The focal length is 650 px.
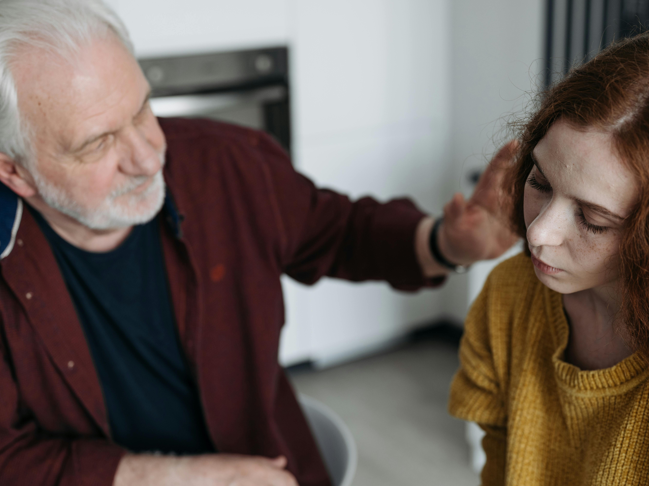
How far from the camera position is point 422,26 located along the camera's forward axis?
2474mm

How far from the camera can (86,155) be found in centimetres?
104

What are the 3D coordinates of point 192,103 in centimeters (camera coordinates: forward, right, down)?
(210, -43, -45)

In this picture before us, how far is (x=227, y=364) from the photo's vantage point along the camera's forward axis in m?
1.21

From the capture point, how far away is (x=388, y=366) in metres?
2.68

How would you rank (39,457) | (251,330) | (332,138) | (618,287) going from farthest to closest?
(332,138) → (251,330) → (39,457) → (618,287)

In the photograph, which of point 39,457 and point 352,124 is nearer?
point 39,457

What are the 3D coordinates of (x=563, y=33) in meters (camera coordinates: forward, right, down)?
(2.10, 0.78, -0.68)

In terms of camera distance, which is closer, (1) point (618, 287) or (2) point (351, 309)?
(1) point (618, 287)

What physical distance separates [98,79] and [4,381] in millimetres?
513

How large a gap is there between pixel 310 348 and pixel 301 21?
1.24 meters

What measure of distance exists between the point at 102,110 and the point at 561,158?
27.9 inches

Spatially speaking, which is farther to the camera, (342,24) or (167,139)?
(342,24)

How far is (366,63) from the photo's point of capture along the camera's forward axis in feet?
7.88

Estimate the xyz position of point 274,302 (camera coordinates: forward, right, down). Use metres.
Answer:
(1.26, -0.10, 0.12)

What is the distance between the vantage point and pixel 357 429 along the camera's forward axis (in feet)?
7.43

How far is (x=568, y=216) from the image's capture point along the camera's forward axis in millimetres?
598

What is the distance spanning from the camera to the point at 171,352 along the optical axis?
1196 millimetres

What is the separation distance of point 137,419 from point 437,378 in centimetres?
158

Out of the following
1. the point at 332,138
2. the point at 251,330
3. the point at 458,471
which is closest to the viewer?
the point at 251,330

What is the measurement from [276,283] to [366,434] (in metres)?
1.15

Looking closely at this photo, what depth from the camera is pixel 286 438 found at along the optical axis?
4.22 ft

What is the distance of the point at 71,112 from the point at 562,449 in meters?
0.84
